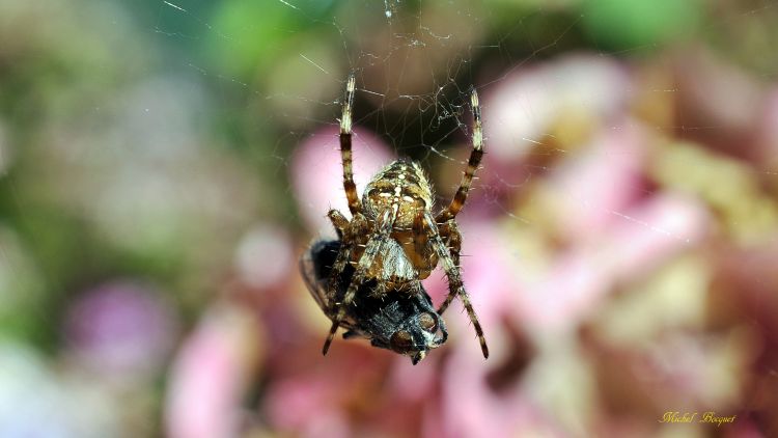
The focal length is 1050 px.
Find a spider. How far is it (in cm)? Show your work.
Location: (398, 228)
Edge pixels: (353, 73), (403, 340)
Apparent size = √((403 − 353)² + (340 − 73)²) = 272 px
Real size ≈ 2.6 cm
Depth = focal length × real size / apparent size = 1050 × 2.6 / 272 = 10.0 cm
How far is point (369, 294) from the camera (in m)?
0.095
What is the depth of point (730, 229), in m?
0.096
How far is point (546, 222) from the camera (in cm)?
10.5
